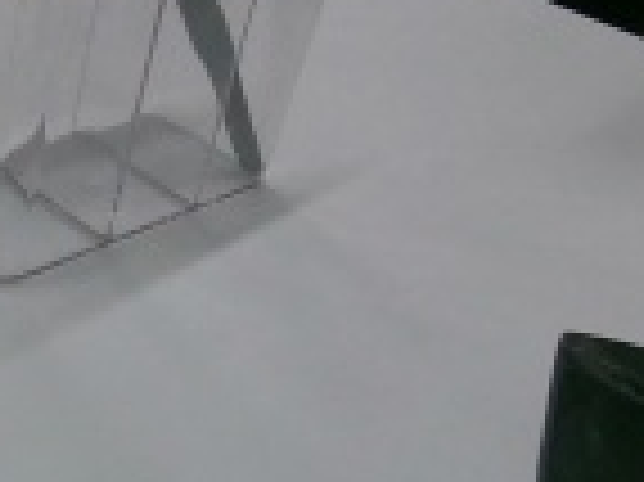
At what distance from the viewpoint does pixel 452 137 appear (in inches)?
17.34

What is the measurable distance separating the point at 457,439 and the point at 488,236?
0.397ft

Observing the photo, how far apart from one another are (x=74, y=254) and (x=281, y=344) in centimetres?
6.5

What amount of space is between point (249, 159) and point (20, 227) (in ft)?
0.338

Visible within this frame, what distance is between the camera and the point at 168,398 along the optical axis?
0.786 ft

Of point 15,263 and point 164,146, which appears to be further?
point 164,146

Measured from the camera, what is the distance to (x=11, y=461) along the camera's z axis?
0.204 metres

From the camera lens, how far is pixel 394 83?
18.84 inches

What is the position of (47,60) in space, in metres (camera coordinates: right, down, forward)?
(-0.065, -0.043, 0.228)

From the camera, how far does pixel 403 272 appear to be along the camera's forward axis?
1.081ft

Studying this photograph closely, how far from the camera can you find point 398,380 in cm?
27.8

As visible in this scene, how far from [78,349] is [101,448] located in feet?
0.119

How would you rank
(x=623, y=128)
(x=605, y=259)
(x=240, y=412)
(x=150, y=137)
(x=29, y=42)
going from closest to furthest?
(x=29, y=42) → (x=240, y=412) → (x=150, y=137) → (x=605, y=259) → (x=623, y=128)

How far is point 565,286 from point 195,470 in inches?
6.83

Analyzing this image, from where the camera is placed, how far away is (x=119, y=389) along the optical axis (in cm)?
23.7

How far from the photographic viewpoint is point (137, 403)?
0.770ft

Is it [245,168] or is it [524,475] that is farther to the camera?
[245,168]

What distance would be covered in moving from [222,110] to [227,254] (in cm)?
4.4

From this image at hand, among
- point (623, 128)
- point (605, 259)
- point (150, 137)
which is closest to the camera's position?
point (150, 137)

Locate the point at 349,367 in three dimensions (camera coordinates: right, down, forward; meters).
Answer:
(0.007, 0.035, 0.277)

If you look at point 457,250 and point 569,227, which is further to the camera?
point 569,227

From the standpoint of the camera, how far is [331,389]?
0.264m

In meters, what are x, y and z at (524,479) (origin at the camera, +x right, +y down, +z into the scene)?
(0.049, 0.060, 0.258)
